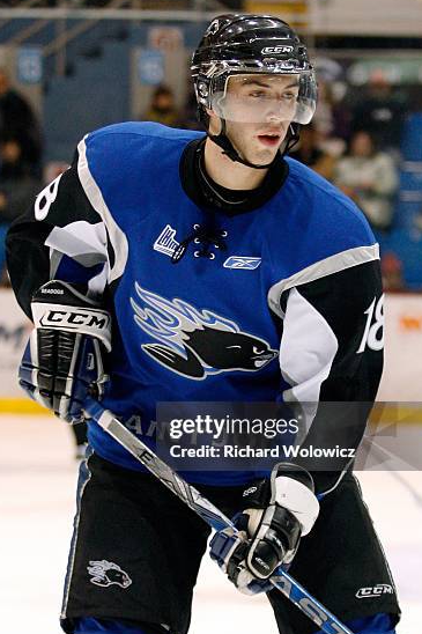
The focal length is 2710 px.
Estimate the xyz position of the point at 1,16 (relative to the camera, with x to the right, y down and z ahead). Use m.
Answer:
(-1.01, -1.45, 13.10)

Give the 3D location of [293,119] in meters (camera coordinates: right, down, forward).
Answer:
(0.13, -0.31, 4.31)

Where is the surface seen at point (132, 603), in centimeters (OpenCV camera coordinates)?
(-12, 42, 401)

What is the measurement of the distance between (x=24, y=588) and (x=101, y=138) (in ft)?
7.62

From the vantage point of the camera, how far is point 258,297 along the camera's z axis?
13.9ft

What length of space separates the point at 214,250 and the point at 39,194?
1.82 ft

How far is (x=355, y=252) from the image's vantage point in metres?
4.18

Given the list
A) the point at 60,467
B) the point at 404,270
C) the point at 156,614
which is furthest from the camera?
the point at 404,270

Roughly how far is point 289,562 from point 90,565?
1.03ft

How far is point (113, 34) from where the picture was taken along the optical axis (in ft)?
43.5

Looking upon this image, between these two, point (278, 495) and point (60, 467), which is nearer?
point (278, 495)

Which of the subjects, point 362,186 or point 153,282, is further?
point 362,186

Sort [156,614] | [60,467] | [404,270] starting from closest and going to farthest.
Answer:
[156,614]
[60,467]
[404,270]

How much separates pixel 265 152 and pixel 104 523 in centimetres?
63

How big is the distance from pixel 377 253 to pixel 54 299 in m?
0.59

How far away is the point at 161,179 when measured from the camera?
437cm

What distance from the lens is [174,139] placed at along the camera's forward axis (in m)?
4.56

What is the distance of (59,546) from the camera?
295 inches

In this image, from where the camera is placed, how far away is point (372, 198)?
1266 centimetres

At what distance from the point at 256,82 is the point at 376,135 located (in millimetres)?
8548

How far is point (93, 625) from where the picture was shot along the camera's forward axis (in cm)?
399

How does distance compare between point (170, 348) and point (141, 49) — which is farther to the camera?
point (141, 49)

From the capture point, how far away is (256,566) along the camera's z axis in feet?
13.0
